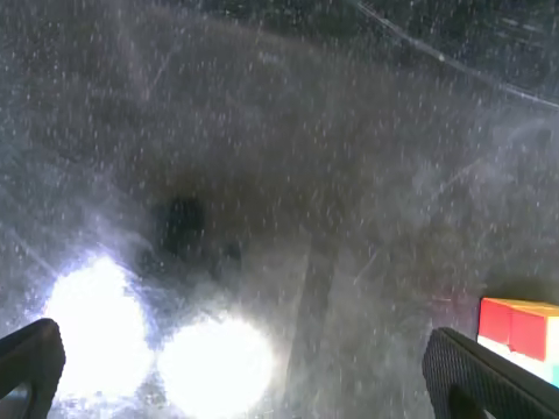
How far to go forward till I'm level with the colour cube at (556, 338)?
Around 8 centimeters forward.
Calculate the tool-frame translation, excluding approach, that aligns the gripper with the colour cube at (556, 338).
The gripper should go 17 centimeters right and 8 centimeters down.
